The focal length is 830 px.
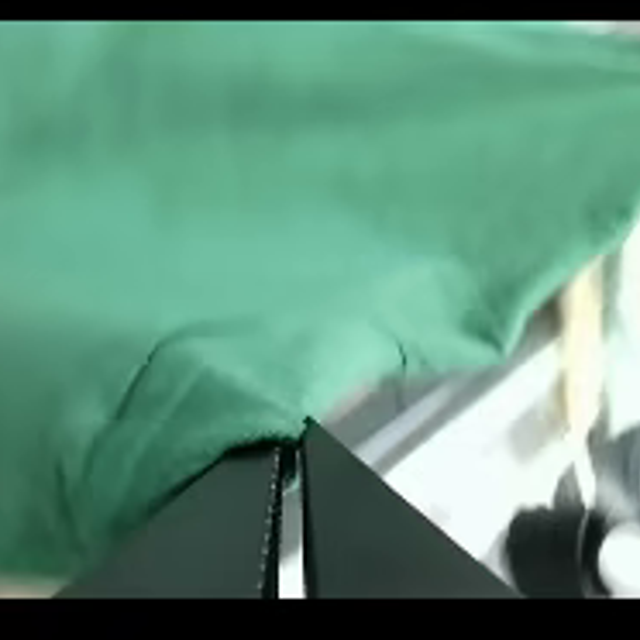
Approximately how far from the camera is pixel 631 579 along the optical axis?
72.1 cm

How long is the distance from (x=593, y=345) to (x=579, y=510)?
250 mm

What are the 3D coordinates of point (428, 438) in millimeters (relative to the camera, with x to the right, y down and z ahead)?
(96, 106, 741)

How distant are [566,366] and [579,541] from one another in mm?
262

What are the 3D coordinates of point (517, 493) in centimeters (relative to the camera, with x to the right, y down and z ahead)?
(19.5, 17.1, 82.1)

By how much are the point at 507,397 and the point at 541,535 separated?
0.489 ft

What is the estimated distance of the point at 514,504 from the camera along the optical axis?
0.806 meters

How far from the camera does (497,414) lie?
834mm

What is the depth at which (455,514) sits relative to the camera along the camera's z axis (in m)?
0.757

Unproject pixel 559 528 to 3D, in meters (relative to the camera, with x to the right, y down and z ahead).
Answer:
(0.216, 0.189, 0.756)

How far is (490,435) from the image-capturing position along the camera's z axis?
81.8 centimetres

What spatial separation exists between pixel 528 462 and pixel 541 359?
0.388 ft

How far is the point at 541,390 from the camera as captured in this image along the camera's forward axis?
91.5 centimetres

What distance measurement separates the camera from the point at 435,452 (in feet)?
2.437

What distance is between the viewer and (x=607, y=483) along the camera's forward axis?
1.026 meters

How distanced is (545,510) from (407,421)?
17.7 cm

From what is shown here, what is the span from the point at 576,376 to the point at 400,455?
1.095ft

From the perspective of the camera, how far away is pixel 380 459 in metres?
0.685
